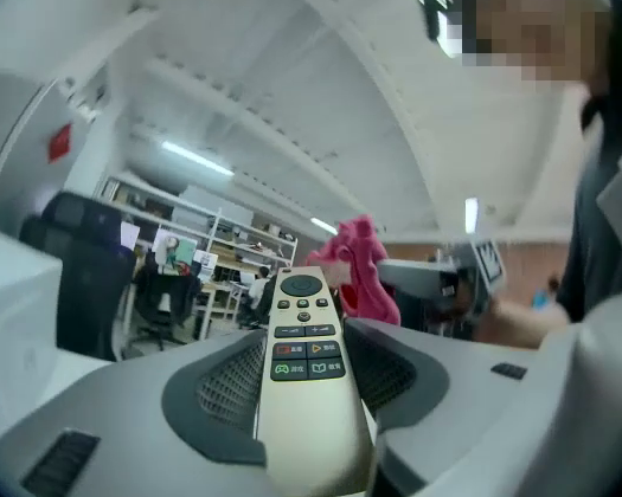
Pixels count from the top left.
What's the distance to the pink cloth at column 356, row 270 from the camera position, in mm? 186 millimetres
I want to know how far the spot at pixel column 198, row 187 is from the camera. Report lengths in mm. 3436 millimetres
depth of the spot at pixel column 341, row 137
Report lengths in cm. 213.4 centimetres
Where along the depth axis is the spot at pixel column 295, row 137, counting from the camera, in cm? 224.9 centimetres
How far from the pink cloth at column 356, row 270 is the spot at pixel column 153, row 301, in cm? 188.2 centimetres
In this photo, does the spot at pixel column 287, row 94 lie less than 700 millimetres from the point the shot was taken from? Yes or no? No
